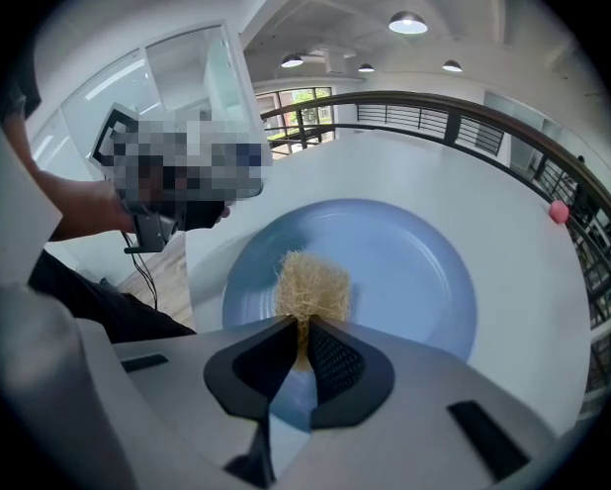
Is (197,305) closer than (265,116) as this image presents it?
Yes

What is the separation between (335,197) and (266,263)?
185 millimetres

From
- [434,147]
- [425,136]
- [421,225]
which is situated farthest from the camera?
[425,136]

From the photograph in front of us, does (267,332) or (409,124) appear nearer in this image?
(267,332)

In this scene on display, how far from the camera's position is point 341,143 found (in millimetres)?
542

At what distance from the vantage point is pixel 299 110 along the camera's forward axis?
1.218 m

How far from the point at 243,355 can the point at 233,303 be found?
111mm

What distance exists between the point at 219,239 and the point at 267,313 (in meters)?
0.180

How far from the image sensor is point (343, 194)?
28.4 cm

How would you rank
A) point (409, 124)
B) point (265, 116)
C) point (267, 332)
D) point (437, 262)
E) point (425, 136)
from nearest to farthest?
point (267, 332) < point (437, 262) < point (425, 136) < point (265, 116) < point (409, 124)

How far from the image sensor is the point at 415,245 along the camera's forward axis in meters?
0.159

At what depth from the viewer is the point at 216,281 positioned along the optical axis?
0.649ft

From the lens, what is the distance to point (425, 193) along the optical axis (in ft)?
0.815

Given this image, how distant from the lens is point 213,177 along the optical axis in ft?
0.394

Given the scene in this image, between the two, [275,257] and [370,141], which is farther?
[370,141]

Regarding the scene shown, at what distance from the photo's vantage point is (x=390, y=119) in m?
4.944

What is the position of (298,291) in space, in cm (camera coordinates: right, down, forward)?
(-0.6, 3.4, 10.8)

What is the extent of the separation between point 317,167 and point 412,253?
34.0 centimetres

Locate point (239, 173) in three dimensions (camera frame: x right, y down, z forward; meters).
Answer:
(-0.065, -0.070, 0.132)

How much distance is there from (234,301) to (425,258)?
226 mm

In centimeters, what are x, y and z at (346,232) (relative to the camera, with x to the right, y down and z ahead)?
(5.6, -1.7, 19.8)

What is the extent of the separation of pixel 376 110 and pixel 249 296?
8.635 metres

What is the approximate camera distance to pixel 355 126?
2.929 feet
